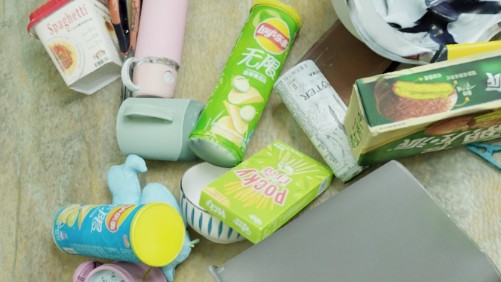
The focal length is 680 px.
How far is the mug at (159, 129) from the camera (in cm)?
89.0
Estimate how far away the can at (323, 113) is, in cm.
81.4
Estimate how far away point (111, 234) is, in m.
0.81
